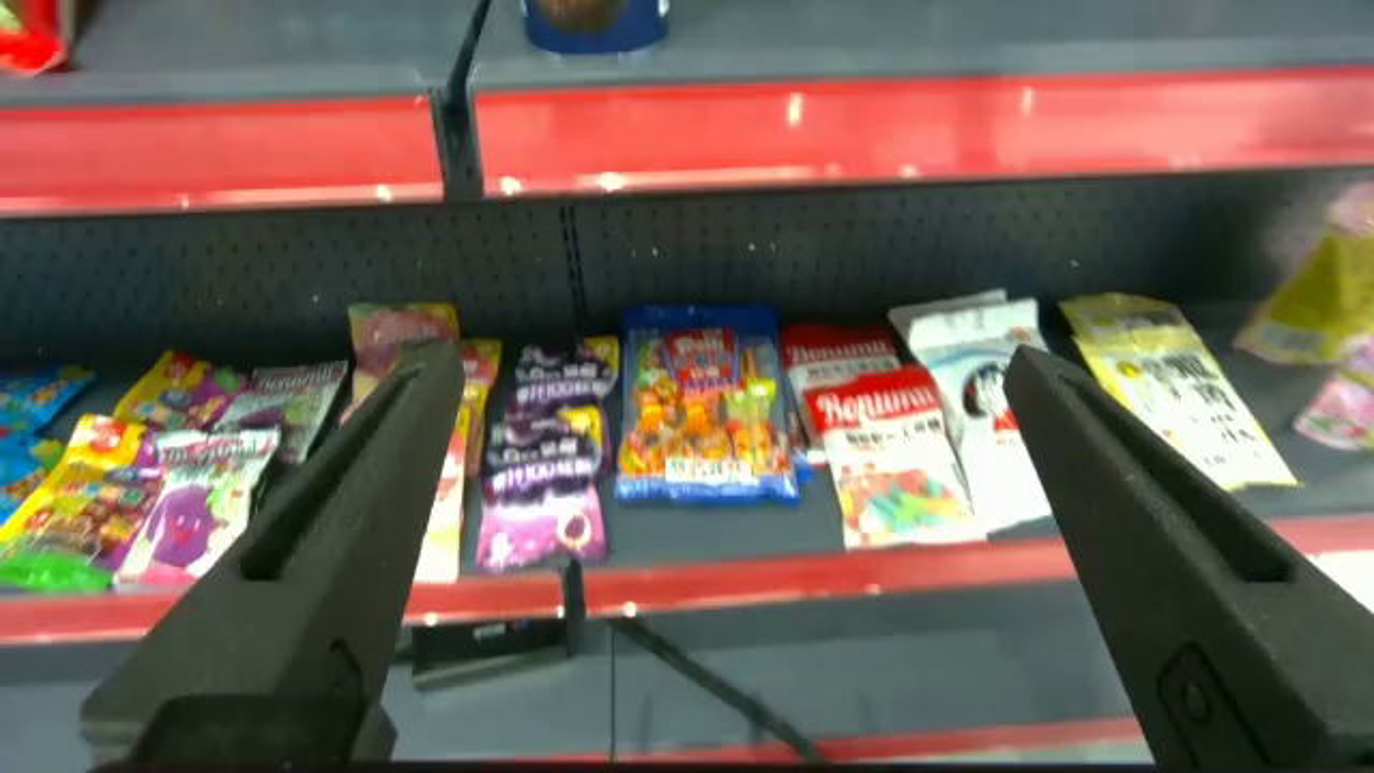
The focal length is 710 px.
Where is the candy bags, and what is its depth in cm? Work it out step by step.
Location: (698, 409)
Opposite edges: (623, 404), (784, 404)
Size in the image = 784 - 623 = 161 px
Actual size: about 14.8 cm
Depth = focal length * actual size / size in the image = 710 * 14.8 / 161 = 65.3 cm
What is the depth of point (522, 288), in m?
0.716
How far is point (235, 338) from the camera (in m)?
0.735
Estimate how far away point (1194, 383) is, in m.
0.681
